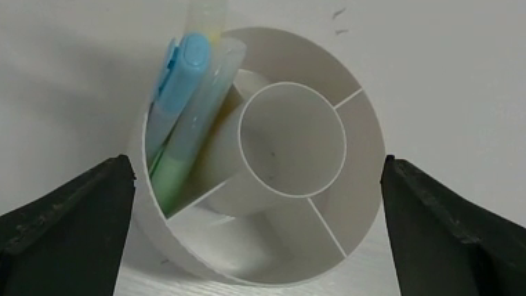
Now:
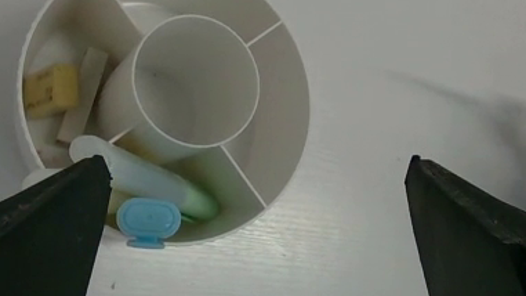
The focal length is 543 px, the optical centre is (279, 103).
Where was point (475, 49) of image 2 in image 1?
out of view
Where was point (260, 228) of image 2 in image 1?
[320, 293]
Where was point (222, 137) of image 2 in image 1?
[310, 190]
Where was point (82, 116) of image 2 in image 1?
[184, 158]
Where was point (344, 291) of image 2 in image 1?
out of view
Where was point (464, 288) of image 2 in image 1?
on the gripper
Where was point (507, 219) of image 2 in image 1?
on the gripper
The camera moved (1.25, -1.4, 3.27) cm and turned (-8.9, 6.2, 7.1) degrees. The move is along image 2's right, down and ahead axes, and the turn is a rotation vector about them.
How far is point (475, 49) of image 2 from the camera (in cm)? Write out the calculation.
Match in image 1: out of view, so can't triangulate
Depth by eye ≈ 51.3 cm
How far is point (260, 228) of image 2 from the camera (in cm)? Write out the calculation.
Match in image 1: (320, 293)
Lens distortion: small
Corrected for the turn = (320, 293) rotated by (8.9, -6.2, -7.1) degrees = (278, 199)
Parallax in y = 199 - 228 = -29 px
Pixels from centre = 199 - 103 = 96 px
Depth = (focal length × move down - pixels from centre × move ahead) / parallax = (543 × (-1.4) - 96 × 3.27) / (-29) = (-760.2 - 313.92) / (-29) = -1074.12 / (-29) = 37.0 cm
